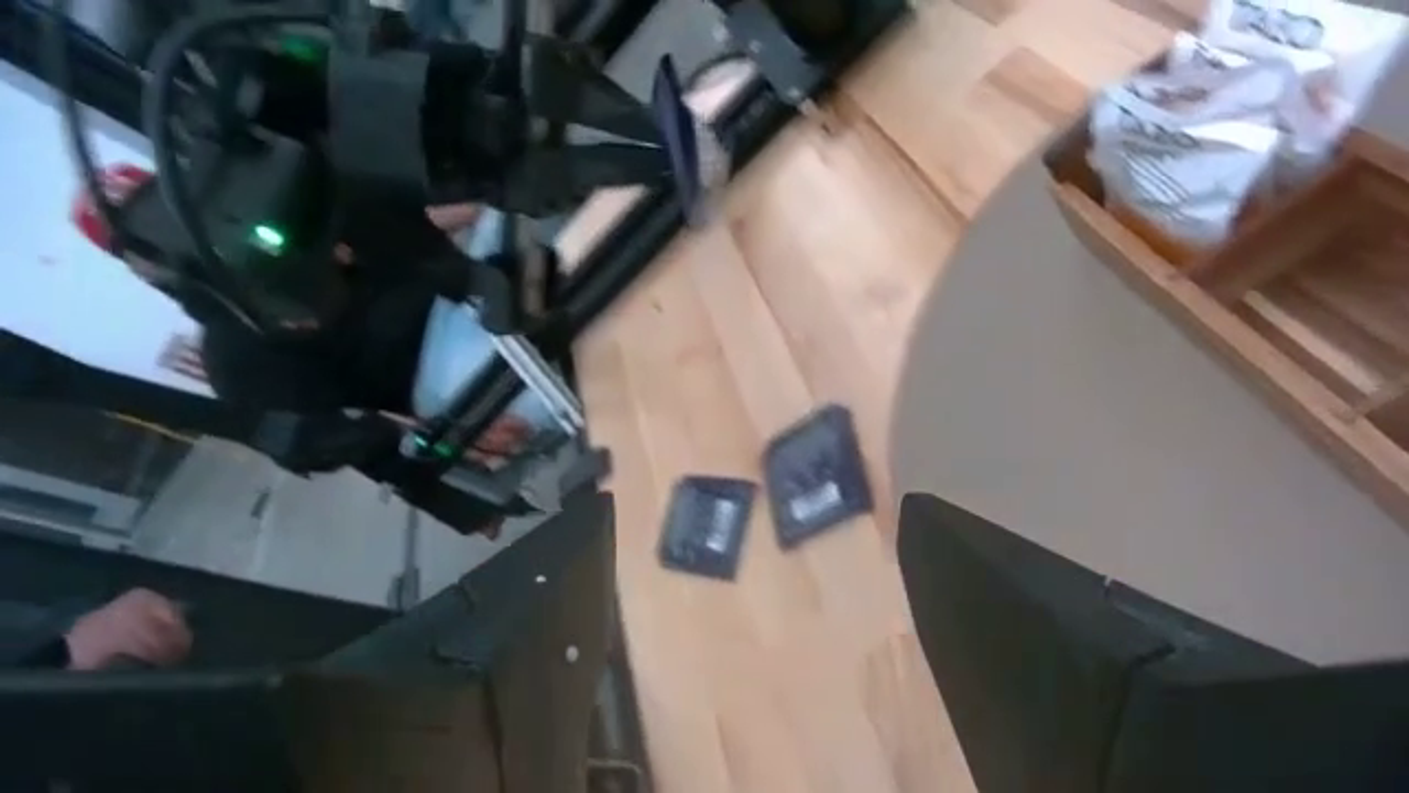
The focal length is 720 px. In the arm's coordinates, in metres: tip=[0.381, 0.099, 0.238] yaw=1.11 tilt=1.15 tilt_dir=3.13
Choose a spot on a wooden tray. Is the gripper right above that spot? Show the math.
Wooden tray: at (1293, 300)
Where the gripper would land: (1204, 738)
Offset right in the image ≈ 0.087 m
Offset up in the image ≈ 0.146 m
Image right, in the arm's axes = (cos(yaw), sin(yaw)) = (cos(1.11), sin(1.11)) = (0.445, 0.896)
Image up, in the arm's axes = (-sin(yaw), cos(yaw)) = (-0.896, 0.445)
Move = offset right × image right + offset up × image up = 0.087 × (0.445, 0.896) + 0.146 × (-0.896, 0.445) = (-0.092, 0.143) m
Goal = tip + move = (0.381, 0.099) + (-0.092, 0.143) = (0.289, 0.242) m
Distance to move = √((-0.092)² + 0.143²) = 0.170 m
Lined up (within 0.02 m)? 0.170 ≥ 0.02, so no
